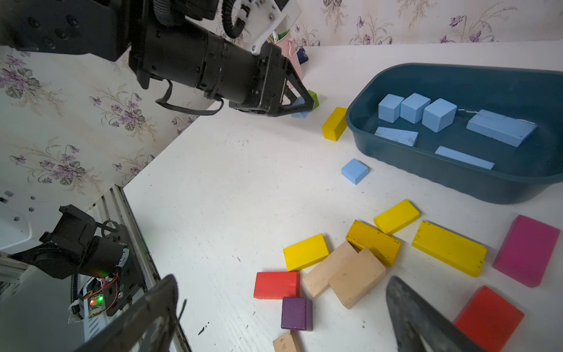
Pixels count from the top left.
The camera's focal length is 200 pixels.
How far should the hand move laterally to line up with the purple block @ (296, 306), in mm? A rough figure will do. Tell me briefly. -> Roughly 13 mm right.
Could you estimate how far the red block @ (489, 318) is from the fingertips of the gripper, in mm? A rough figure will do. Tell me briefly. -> Approximately 218 mm.
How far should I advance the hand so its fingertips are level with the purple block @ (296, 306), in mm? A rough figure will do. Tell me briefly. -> About 79 mm.
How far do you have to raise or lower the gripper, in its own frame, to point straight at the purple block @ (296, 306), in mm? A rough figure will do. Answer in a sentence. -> It's 141 mm down.
